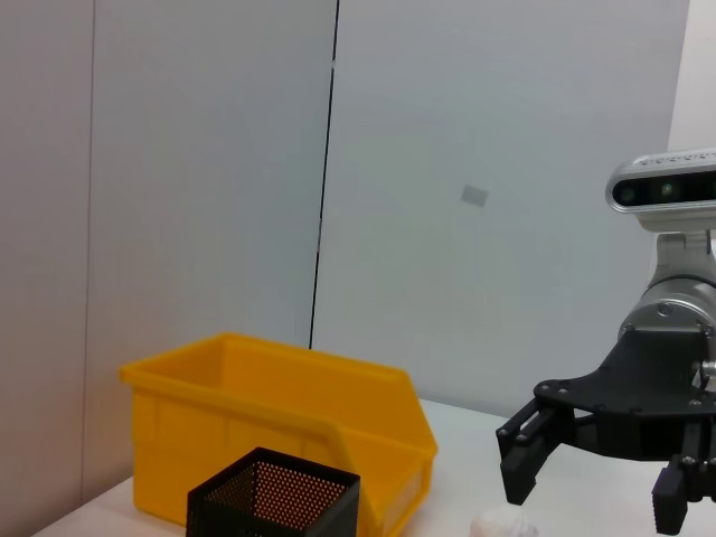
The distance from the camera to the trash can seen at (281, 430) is 46.4 cm.
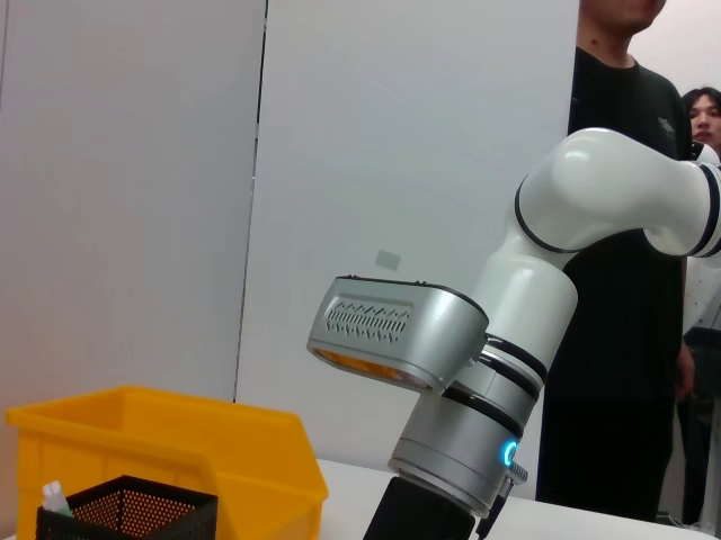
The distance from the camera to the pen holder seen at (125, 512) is 43.3 cm.
